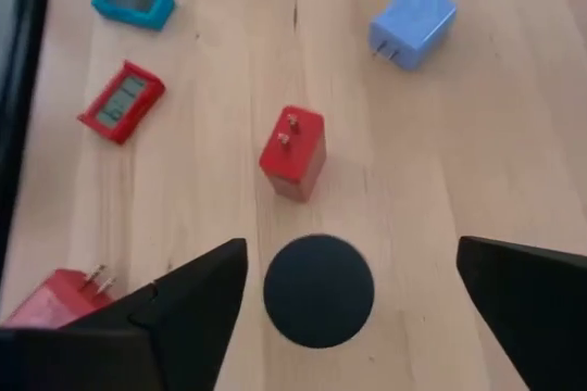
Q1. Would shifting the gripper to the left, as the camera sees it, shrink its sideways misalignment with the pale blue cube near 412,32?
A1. no

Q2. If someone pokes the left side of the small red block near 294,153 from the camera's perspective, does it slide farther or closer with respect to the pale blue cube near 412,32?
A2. closer

